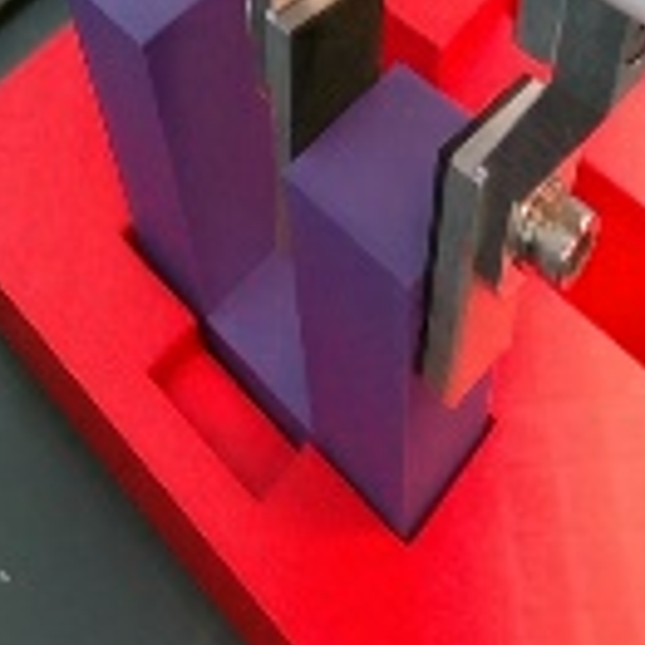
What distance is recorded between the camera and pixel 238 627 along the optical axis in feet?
0.683

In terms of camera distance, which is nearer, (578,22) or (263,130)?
(578,22)

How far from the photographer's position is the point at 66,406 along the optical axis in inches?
9.31

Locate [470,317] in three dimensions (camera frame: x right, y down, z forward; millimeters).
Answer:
(24, 0, 125)

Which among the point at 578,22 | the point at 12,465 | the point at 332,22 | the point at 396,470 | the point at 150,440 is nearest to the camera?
the point at 578,22

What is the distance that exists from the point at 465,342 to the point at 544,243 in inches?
0.77

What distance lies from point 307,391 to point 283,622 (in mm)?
39

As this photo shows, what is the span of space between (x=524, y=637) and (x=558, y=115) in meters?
0.089

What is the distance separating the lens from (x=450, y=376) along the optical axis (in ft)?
0.430

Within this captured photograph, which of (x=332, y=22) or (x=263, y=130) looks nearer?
(x=332, y=22)

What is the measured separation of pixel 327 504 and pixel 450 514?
0.028 meters

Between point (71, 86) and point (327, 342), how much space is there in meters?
0.127

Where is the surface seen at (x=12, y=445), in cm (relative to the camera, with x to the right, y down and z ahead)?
(-10.0, 3.0, 24.8)

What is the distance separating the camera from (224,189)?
19.6cm

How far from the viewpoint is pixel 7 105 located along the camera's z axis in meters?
0.238

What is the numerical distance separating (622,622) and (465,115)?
88 millimetres

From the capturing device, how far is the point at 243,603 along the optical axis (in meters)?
0.182

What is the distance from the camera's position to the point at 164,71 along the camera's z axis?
168mm

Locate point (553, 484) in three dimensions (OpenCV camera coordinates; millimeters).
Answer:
(54, 29, 177)

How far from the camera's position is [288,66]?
13.4cm

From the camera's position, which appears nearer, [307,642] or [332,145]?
[332,145]

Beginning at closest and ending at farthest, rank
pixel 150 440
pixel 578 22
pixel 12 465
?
pixel 578 22
pixel 150 440
pixel 12 465

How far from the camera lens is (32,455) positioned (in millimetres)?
246
